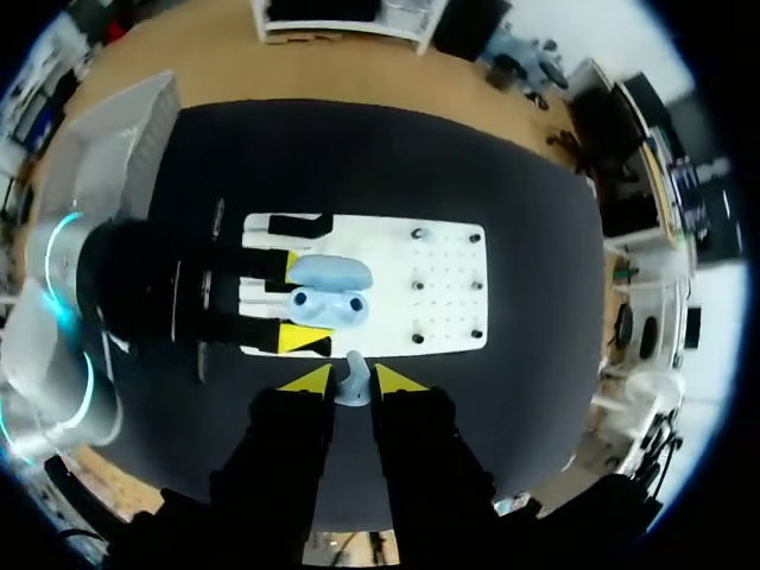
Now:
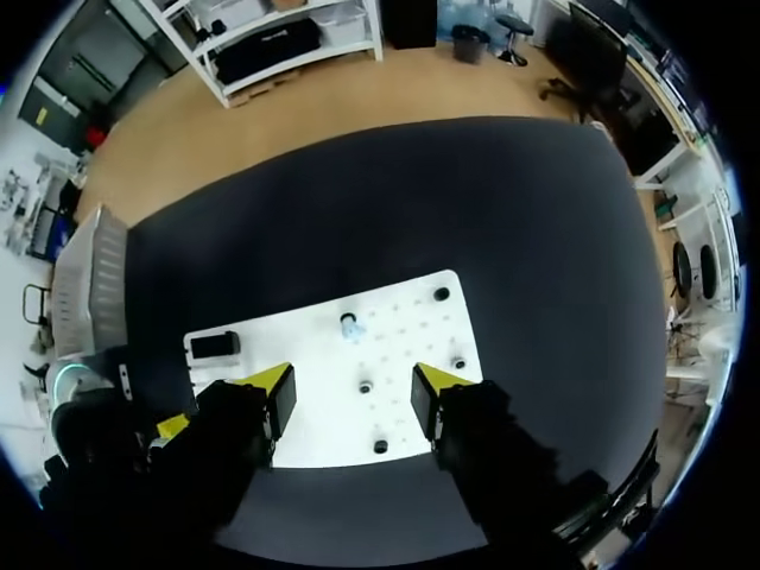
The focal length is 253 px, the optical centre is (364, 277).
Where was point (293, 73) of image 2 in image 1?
[337, 34]
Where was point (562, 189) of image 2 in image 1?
[552, 210]
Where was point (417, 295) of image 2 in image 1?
[460, 234]
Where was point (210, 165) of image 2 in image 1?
[227, 90]
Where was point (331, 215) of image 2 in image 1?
[413, 163]
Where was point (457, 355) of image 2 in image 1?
[477, 280]
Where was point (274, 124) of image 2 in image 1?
[303, 73]
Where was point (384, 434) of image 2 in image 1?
[421, 328]
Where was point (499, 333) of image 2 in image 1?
[500, 278]
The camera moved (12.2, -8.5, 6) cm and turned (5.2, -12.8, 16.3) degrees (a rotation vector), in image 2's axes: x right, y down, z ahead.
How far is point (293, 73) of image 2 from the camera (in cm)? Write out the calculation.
Match in image 1: (337, 34)
Lens distortion: too large to triangulate
Estimated depth: about 128.1 cm
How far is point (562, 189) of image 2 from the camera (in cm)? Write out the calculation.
Match in image 1: (552, 210)
Lens distortion: too large to triangulate
Estimated depth: about 21.7 cm
